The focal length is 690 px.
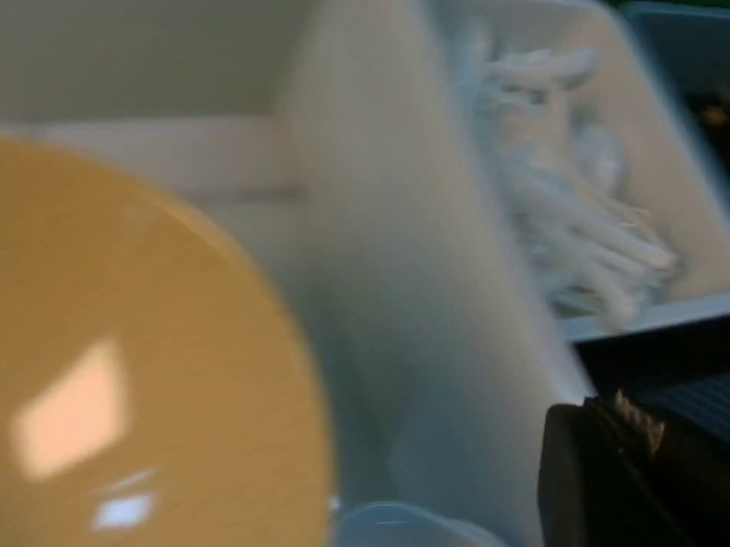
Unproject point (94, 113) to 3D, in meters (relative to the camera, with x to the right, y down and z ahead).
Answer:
(-0.187, -0.111, 0.476)

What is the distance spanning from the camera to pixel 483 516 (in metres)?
0.351

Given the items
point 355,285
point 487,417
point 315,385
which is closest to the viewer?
point 315,385

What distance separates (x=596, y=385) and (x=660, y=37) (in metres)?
0.336

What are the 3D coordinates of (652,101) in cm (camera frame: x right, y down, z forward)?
(21.9, -13.1, 53.6)

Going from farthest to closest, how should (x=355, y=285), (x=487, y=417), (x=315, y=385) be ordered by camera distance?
(x=355, y=285) > (x=487, y=417) > (x=315, y=385)

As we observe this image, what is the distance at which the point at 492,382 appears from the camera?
34.1 cm

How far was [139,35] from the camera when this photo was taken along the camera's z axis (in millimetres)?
434

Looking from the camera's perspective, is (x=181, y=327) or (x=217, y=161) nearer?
(x=181, y=327)

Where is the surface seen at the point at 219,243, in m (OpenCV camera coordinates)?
(-0.049, -0.010, 0.229)

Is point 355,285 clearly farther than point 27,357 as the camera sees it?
Yes

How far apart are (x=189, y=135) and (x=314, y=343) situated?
182mm

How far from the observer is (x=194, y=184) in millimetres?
477

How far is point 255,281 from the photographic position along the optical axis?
22.6cm

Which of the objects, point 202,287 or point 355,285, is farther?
point 355,285

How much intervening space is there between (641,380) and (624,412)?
44.2 cm

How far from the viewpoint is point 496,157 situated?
464mm

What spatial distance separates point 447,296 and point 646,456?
26.9cm

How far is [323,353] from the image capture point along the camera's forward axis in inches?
17.40

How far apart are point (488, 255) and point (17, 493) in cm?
22.6

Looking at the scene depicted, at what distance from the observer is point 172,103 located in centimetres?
48.9

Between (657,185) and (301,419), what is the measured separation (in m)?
0.407

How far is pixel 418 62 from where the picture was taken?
393 mm
